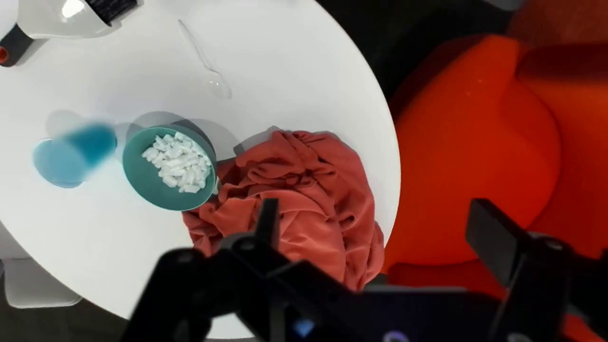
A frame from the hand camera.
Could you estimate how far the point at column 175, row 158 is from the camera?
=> about 26.5 inches
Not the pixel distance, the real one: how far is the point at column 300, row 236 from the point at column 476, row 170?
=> about 22.8 inches
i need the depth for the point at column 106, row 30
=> about 23.4 inches
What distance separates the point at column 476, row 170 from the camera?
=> about 37.9 inches
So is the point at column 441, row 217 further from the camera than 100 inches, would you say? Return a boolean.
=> false
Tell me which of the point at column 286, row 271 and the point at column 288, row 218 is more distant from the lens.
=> the point at column 288, row 218
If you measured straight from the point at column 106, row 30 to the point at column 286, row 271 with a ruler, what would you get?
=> about 26.0 inches
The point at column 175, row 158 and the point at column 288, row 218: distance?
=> about 9.7 inches
